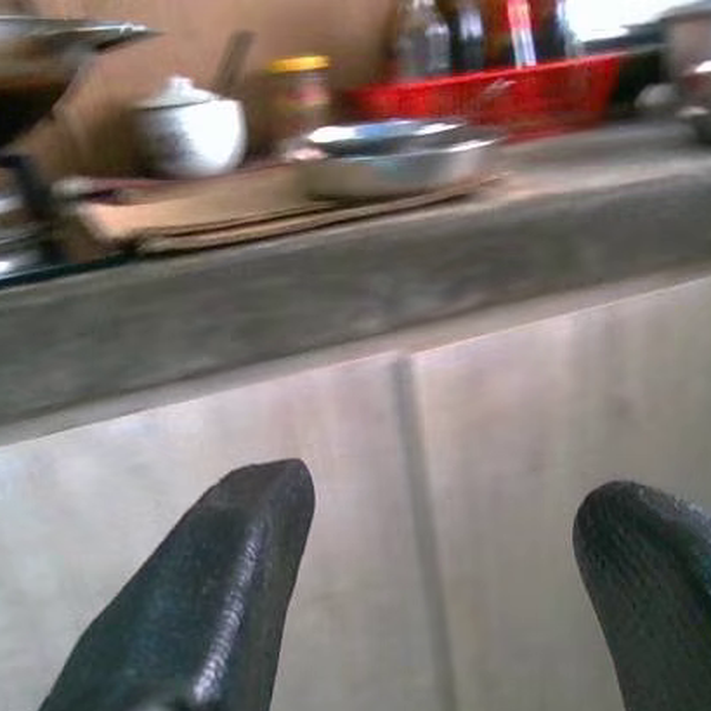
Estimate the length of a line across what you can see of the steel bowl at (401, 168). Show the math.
Actual size ≈ 14.6 cm
Edge pixels: (304, 188), (496, 150)
Size in the image = √((496 − 304)² + (188 − 150)²) = 196 px
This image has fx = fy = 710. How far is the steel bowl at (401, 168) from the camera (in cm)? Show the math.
Depth = focal length × actual size / size in the image = 710 × 14.6 / 196 = 52.9 cm
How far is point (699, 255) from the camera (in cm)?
57.7
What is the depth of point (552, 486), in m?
0.616
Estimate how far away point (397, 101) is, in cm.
78.7
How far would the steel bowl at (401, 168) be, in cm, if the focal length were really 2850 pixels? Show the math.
Depth = focal length × actual size / size in the image = 2850 × 14.6 / 196 = 212.3 cm
